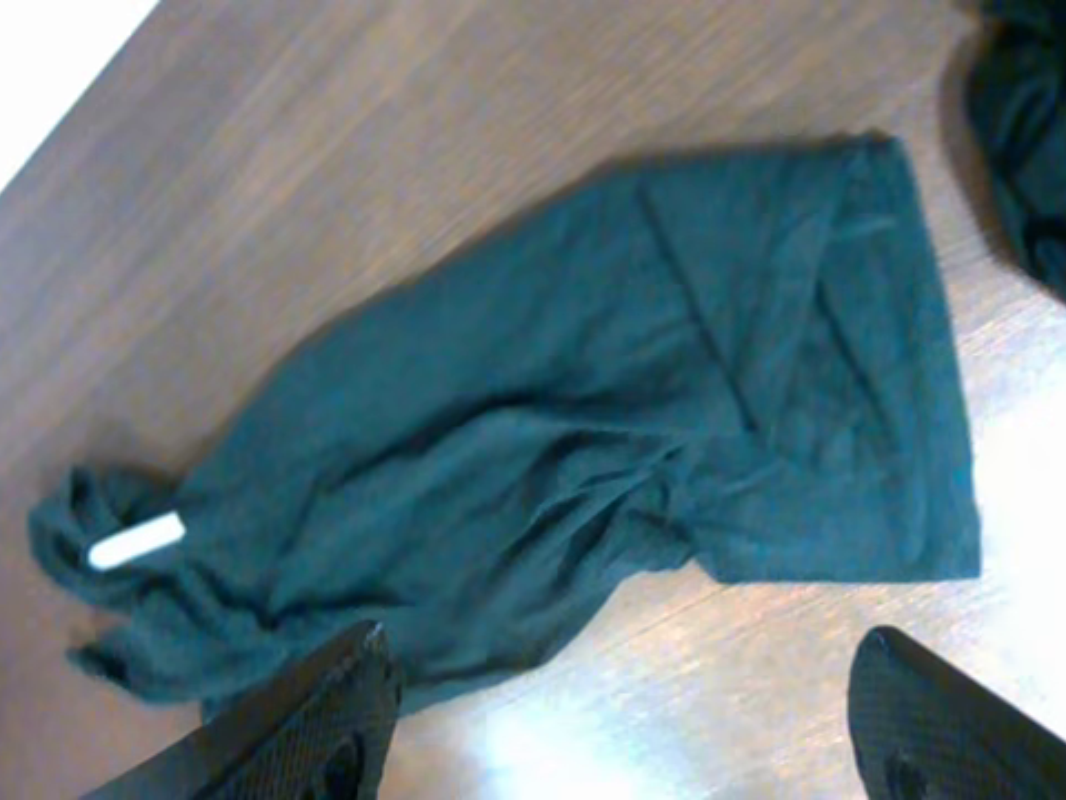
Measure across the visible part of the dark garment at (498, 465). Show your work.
Actual span: about 24.7 cm
Endpoints: (450, 263), (546, 661)
Span in the image = sqrt((546 - 450)^2 + (661 - 263)^2) = 409 px
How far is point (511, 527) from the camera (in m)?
0.43
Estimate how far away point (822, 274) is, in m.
0.37
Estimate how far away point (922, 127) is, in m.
0.35
